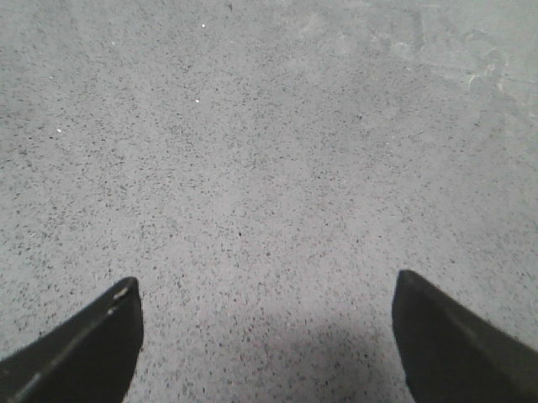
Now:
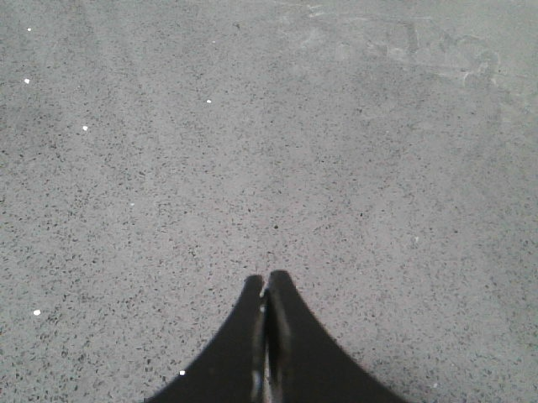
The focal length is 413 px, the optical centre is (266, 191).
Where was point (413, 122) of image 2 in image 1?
[414, 134]
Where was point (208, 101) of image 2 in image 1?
[197, 100]
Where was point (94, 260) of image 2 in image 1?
[72, 291]
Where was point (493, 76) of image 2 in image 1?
[500, 81]
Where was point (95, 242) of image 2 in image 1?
[72, 269]
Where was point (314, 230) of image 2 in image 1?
[308, 258]
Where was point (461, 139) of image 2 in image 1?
[463, 155]
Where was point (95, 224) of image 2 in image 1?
[72, 248]
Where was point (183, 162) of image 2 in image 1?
[169, 175]
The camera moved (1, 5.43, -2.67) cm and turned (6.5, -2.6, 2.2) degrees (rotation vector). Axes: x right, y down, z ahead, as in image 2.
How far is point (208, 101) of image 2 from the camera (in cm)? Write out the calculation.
Match in image 1: (197, 100)
Lens distortion: small
With the camera's turn undone = (197, 100) rotated by (-6.5, 2.6, -2.2) degrees = (215, 151)
Disparity in y = 151 − 101 = 50 px
Pixels from centre = 151 − 191 = -40 px
Depth = (focal length × move down − pixels from centre × move ahead) ÷ disparity = (413 × 5.43 − (-40) × (-2.67)) ÷ 50 = (2242.59 − 106.8) ÷ 50 = 2135.79 ÷ 50 = 42.7 cm
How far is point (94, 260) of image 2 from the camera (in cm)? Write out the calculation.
Match in image 1: (72, 291)
Lens distortion: small
With the camera's turn undone = (72, 291) rotated by (-6.5, 2.6, -2.2) degrees = (93, 347)
Disparity in y = 347 − 260 = 87 px
Pixels from centre = 347 − 191 = 156 px
Depth = (focal length × move down − pixels from centre × move ahead) ÷ disparity = (413 × 5.43 − 156 × (-2.67)) ÷ 87 = (2242.59 − (-416.52)) ÷ 87 = 2659.11 ÷ 87 = 30.6 cm
